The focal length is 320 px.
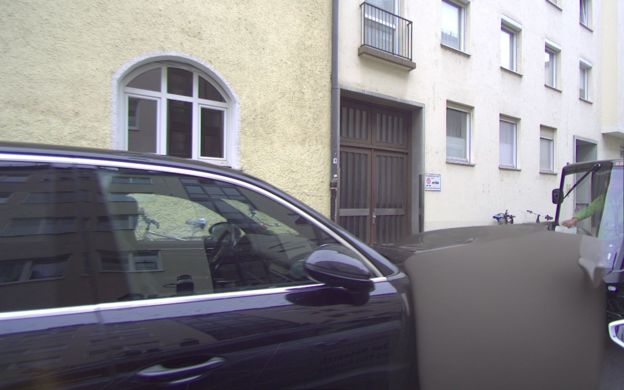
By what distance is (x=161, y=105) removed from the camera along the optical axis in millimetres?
4927

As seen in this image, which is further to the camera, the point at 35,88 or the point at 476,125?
the point at 476,125

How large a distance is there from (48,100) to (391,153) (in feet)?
20.9

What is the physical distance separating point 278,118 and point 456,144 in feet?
18.0

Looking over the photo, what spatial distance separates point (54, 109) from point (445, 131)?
8.48m

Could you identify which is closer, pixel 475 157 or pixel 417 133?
pixel 417 133

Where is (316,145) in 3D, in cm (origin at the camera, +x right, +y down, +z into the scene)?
(4, -96, 613)

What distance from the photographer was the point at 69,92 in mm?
4187

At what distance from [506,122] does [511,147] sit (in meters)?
0.80

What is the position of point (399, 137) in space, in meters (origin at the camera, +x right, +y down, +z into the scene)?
(2.14, -1.44, 8.02)

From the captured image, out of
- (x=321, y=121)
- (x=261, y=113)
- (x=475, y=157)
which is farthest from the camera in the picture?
(x=475, y=157)

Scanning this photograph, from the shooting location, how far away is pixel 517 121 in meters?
10.1

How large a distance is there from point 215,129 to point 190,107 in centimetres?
529

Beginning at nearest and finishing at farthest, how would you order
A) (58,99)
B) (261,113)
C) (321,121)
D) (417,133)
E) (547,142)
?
(58,99) < (261,113) < (321,121) < (417,133) < (547,142)

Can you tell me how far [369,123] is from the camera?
24.1ft

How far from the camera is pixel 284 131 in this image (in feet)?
18.9

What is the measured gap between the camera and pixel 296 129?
5.91m

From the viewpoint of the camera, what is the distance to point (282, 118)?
577 centimetres

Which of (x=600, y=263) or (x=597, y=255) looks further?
(x=600, y=263)

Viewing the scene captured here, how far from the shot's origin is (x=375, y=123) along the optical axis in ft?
24.4

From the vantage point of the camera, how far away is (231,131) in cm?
545

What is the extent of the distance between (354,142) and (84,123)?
482 cm

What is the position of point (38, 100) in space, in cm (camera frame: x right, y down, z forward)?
(-345, -117, 400)
